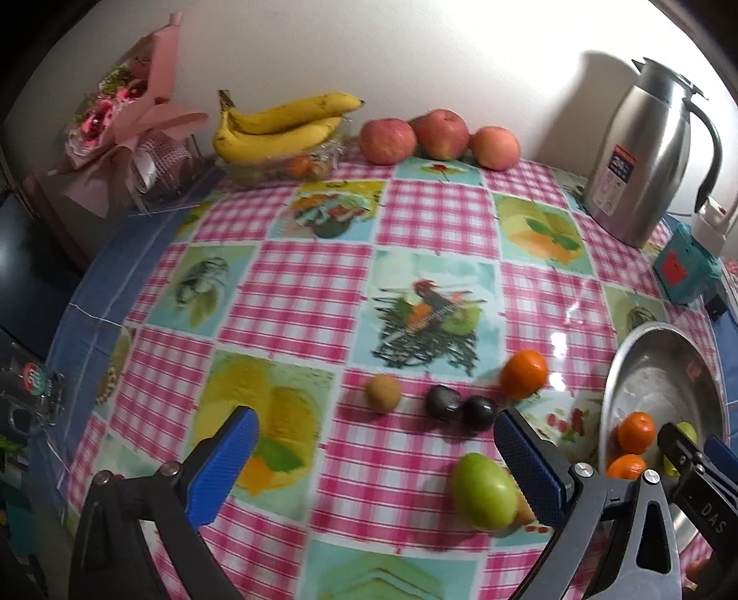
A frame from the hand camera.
Along the optical axis, the spot at pixel (444, 398) is offset behind the green fruit at pixel (485, 492) by 1.8 in.
Of the small tan fruit at pixel (383, 391) and the spot at pixel (290, 263), nearest the camera position is the small tan fruit at pixel (383, 391).
Between the spot at pixel (246, 196) and the spot at pixel (468, 439), the greater distance from the camera belongs to the spot at pixel (246, 196).
distance from the small tan fruit at pixel (383, 391) to the spot at pixel (215, 156) is roughly 22.3 in
